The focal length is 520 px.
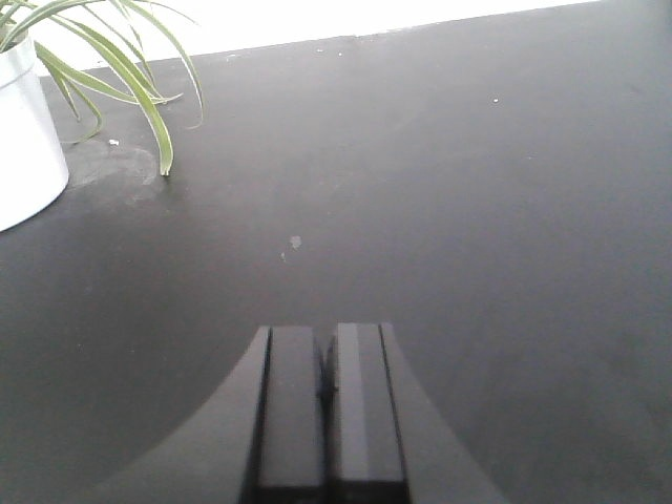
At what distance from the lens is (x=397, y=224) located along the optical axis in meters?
0.37

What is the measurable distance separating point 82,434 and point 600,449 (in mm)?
242

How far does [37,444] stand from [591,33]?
2.232 feet

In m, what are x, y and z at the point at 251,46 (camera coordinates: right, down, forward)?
(-0.110, -0.271, 0.770)

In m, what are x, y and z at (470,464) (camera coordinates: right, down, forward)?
(0.021, 0.033, 0.074)

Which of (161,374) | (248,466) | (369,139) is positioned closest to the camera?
(248,466)

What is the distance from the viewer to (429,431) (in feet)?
0.27

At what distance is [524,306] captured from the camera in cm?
29.2

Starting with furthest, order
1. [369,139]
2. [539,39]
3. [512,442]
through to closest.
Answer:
[539,39]
[369,139]
[512,442]

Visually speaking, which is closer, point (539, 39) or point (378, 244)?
point (378, 244)

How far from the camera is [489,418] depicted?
240mm

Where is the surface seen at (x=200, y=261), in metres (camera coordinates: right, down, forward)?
(-0.089, 0.023, 0.367)

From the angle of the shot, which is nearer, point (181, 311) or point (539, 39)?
point (181, 311)

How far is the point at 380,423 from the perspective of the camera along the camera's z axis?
0.281 feet

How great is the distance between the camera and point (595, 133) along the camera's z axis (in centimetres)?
42.9

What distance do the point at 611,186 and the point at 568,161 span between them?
0.143ft

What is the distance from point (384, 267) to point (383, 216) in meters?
0.06

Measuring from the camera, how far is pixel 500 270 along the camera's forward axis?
31.7 centimetres

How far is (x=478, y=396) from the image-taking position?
9.83 inches

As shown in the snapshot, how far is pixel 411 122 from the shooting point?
0.50m

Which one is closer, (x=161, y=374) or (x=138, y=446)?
(x=138, y=446)

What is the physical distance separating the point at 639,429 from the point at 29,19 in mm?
455

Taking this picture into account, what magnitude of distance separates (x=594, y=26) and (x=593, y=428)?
22.48 inches
